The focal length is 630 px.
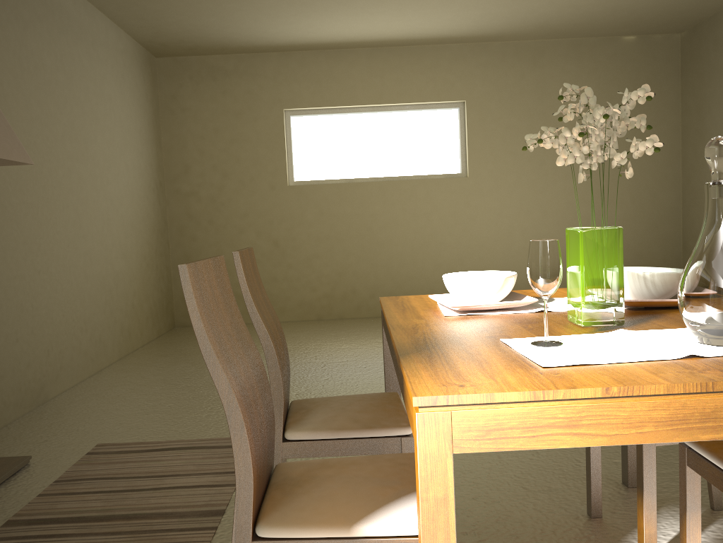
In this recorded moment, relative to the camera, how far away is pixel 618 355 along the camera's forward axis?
49.2 inches

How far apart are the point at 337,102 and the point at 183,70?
173cm

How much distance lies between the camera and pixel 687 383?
104 cm

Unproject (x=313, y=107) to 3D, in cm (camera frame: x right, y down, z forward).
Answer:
(-54, -181, 694)

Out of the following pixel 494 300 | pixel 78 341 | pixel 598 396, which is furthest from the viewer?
pixel 78 341

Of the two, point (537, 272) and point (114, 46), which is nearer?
point (537, 272)

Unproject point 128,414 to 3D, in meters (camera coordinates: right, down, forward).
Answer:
(-1.40, 0.86, 3.77)

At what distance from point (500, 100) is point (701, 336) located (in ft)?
19.9

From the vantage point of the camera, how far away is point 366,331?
6272 millimetres

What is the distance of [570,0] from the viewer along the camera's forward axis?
567cm

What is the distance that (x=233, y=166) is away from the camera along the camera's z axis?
6.98m

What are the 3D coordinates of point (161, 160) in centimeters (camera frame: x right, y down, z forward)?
(-220, -122, 689)

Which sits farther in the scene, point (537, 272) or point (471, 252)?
point (471, 252)

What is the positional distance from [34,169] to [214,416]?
2059 millimetres

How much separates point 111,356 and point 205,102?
10.2 feet

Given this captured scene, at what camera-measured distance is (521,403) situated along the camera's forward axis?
1051mm

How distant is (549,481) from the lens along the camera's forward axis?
100.0 inches

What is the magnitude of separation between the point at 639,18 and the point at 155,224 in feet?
17.7

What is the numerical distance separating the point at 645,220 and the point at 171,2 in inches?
213

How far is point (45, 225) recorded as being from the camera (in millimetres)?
4242

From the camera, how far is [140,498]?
2.57m

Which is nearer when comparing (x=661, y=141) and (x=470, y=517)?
(x=470, y=517)

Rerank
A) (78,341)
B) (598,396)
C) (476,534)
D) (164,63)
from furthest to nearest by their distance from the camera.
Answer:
(164,63), (78,341), (476,534), (598,396)
